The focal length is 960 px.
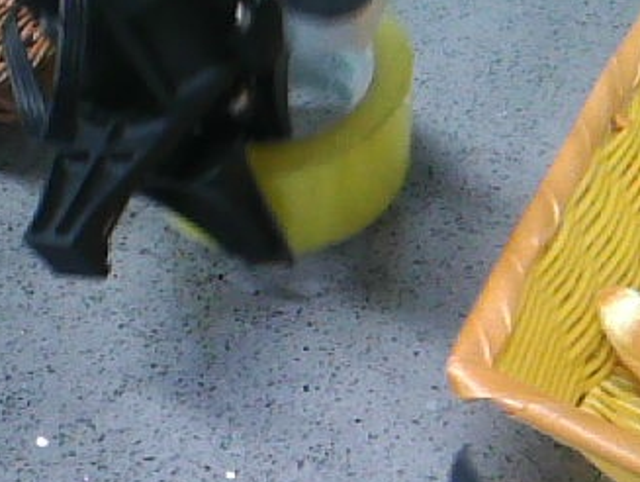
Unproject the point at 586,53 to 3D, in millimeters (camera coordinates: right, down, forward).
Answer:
(127, -89, 487)

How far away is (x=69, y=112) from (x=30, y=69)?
3.7cm

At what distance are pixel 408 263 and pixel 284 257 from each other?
0.230 feet

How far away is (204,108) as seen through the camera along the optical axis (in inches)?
11.56

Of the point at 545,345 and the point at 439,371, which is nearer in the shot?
the point at 545,345

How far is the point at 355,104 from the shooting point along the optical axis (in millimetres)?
350

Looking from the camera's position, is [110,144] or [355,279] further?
[355,279]

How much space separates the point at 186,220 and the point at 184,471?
9.2 centimetres

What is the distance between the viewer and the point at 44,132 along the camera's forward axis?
0.274 metres

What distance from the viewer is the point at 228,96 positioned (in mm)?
305

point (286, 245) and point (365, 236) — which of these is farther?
point (365, 236)

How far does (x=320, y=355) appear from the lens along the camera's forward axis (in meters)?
0.377

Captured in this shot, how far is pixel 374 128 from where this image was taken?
13.69 inches

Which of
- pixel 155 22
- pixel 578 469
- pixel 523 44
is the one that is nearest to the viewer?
pixel 155 22

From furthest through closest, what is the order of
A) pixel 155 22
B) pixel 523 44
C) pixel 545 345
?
pixel 523 44, pixel 545 345, pixel 155 22

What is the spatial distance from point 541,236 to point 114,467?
0.171 m

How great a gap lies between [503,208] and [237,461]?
0.163 m

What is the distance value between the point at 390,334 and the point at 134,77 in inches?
6.15

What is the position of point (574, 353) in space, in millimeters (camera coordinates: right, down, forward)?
(87, 39, 338)

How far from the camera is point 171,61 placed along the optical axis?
27.9 centimetres

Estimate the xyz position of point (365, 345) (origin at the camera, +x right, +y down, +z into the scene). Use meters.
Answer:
(0.018, 0.041, 0.380)

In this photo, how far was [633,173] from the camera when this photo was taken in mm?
381

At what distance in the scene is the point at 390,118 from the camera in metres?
0.350
